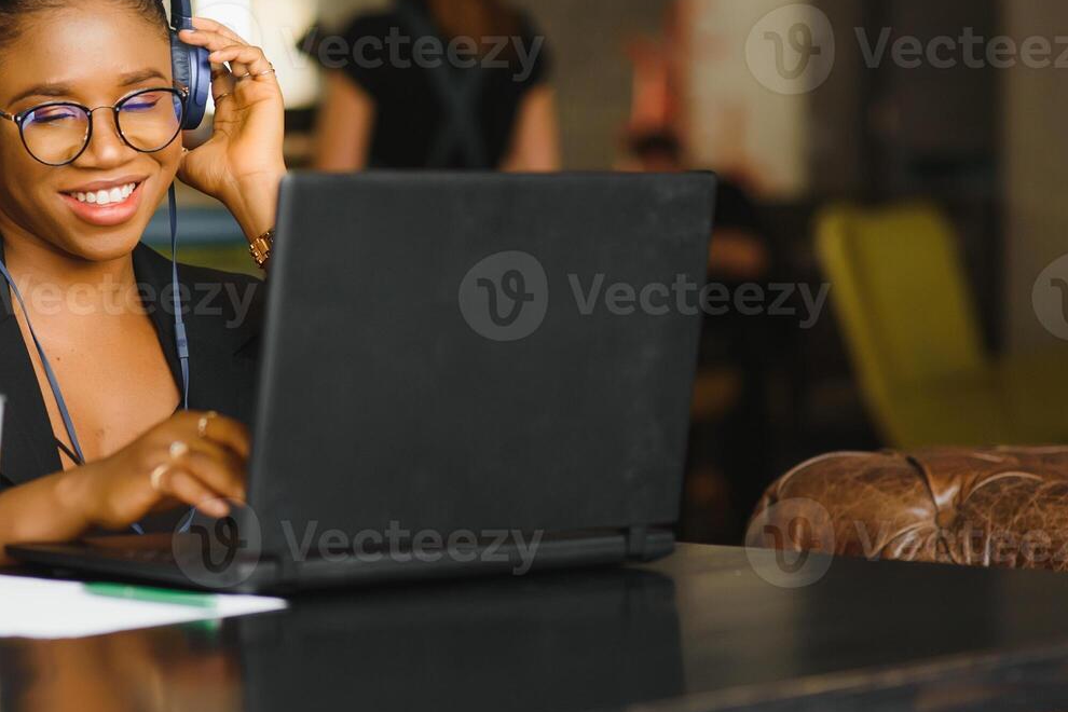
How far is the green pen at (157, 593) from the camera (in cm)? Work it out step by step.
Opposite edges: (84, 587), (213, 601)
Real size parallel to the image plane ≈ 8.3 cm
Size in pixels = √((213 - 84)² + (601 - 587)²) = 130 px
Focal length ≈ 3990 px
Depth = focal length × real size / size in pixels = 3990 × 8.3 / 130 = 254.7 cm
